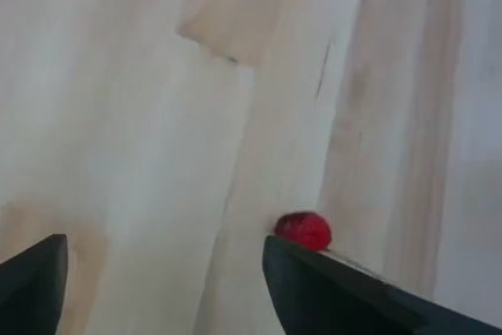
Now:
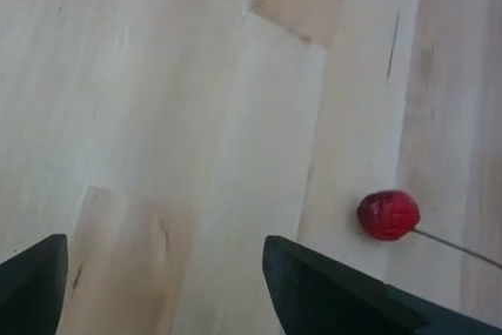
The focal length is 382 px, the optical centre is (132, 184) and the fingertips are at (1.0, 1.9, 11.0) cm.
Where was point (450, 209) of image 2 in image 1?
[370, 231]
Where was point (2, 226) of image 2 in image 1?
out of view
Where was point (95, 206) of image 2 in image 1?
[11, 219]
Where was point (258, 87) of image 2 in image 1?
[181, 107]
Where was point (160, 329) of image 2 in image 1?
out of view
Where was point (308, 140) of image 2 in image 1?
[230, 160]
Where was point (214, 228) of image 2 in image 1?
[129, 244]
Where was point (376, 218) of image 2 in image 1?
[288, 238]
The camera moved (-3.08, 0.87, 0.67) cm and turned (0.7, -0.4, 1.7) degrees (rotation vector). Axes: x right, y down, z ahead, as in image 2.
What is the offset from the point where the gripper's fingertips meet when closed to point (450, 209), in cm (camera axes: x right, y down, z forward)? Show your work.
In image 1: (370, 231)
Lens distortion: small
With the camera's turn undone = (370, 231) rotated by (-0.7, 0.4, -1.7) degrees = (375, 229)
Parallax in x = 375 - 450 = -75 px
Pixels from centre = 375 - 132 = 243 px
Depth = (focal length × move right - pixels from centre × move ahead) / parallax = (382 × (-3.08) - 243 × 0.67) / (-75) = (-1176.56 - 162.81) / (-75) = -1339.37 / (-75) = 17.9 cm
Right of the camera ≈ 15.1 cm
Down from the camera ≈ 1.2 cm
Offset = (right, down, depth) - fingertips = (15.1, 1.2, 17.9) - (1.0, 1.9, 11.0) = (14.1, -0.7, 6.9) cm
Between the fingers? no
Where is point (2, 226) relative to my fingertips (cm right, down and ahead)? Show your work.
In image 1: out of view, so can't triangulate
Depth ≈ 12.6 cm
Right of the camera = (x - centre x) × depth / focal length = (2 - 132) × 12.6 / 382 = -4.3 cm
Down from the camera = (y - centre y) × depth / focal length = (226 - 184) × 12.6 / 382 = 1.4 cm
Offset = (right, down, depth) - fingertips = (-4.3, 1.4, 12.6) - (1.0, 1.9, 11.0) = (-5.3, -0.5, 1.6) cm
Between the fingers? no
